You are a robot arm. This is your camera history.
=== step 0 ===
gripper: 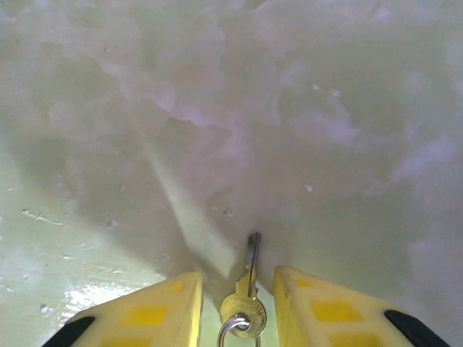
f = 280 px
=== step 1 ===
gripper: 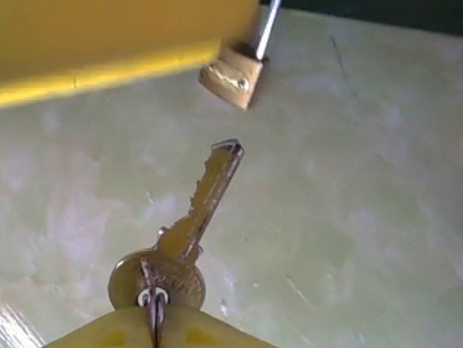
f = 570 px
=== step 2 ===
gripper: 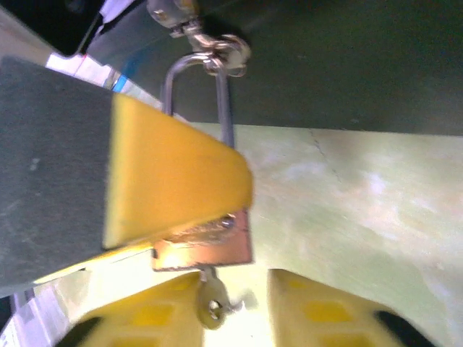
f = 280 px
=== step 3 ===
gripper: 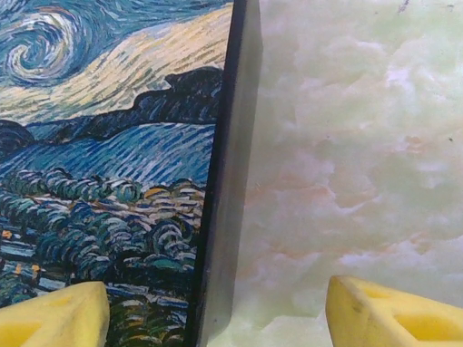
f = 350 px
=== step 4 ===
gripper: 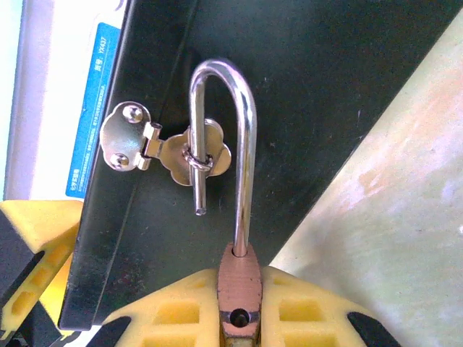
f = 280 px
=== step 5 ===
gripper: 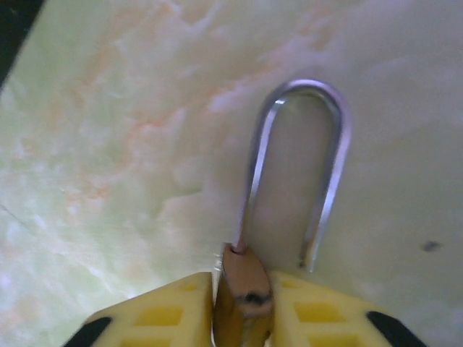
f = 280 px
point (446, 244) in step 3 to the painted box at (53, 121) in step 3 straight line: 6.9in
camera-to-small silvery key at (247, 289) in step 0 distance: 3.7in
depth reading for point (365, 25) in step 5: 2.6in
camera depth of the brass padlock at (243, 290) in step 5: 3.0in
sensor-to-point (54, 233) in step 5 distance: 5.8in
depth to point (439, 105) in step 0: 3.7in
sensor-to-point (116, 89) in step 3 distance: 4.5in
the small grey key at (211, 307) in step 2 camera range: 3.2in
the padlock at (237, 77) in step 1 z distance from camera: 10.4in
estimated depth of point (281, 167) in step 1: 10.5in
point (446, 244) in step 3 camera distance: 6.6in
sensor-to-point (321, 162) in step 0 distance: 3.8in
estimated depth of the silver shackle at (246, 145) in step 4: 2.7in
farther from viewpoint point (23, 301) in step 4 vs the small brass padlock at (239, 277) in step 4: Point (23, 301) in step 4
